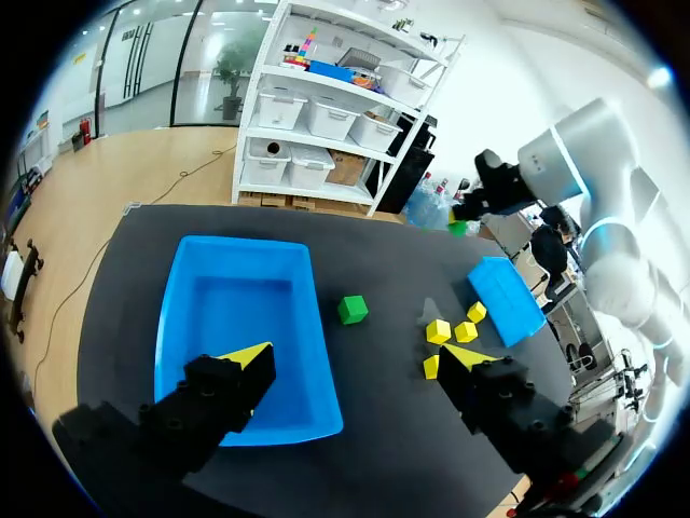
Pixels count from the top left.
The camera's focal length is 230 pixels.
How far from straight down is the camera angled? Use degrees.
47

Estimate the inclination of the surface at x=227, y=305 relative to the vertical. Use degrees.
89

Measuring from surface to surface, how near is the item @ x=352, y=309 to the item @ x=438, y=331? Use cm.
12

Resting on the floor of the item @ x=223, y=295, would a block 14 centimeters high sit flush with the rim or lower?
Nope

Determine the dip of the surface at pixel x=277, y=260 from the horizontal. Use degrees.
86

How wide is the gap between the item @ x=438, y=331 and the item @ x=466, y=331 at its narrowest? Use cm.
4

